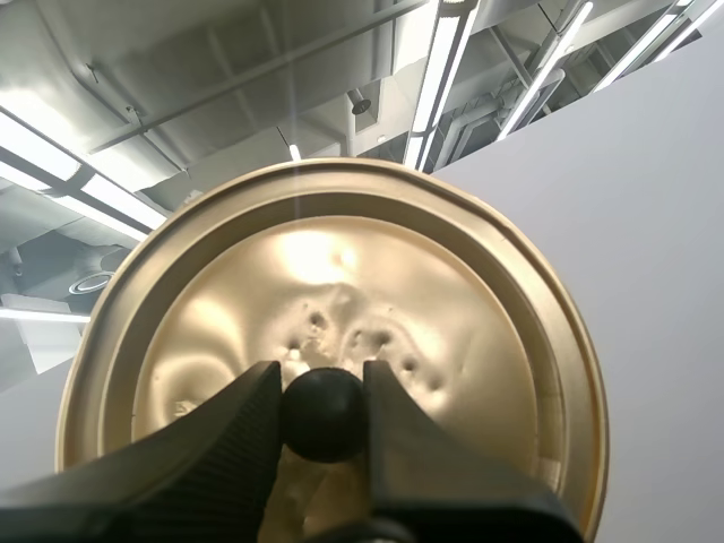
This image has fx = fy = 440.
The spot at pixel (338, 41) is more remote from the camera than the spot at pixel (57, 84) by 0.4 metres.
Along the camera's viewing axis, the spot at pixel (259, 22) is 1.5 metres out.
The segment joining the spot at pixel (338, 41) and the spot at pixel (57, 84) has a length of 1.0 metres.
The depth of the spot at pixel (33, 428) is 0.4 metres.
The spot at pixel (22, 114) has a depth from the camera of 1.4 metres.
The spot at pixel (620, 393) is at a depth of 0.4 metres.
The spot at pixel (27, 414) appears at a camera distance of 0.4 metres.
